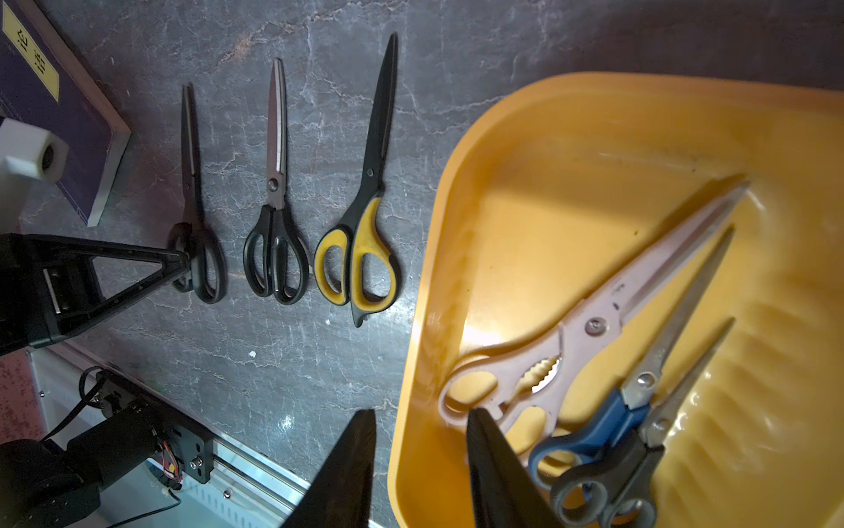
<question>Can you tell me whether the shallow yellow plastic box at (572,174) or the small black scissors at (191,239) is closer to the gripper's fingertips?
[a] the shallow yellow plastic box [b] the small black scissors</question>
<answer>[a]</answer>
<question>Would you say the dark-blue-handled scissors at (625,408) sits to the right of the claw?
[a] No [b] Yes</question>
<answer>[b]</answer>
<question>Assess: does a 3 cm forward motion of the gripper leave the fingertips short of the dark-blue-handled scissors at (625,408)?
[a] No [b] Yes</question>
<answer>[b]</answer>
